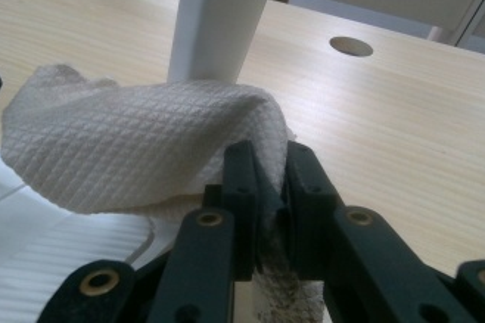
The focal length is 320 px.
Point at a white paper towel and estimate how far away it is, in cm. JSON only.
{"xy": [112, 148], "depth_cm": 9.0}
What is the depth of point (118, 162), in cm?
9.1
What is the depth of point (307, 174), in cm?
8.2
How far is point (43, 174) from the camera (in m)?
0.088
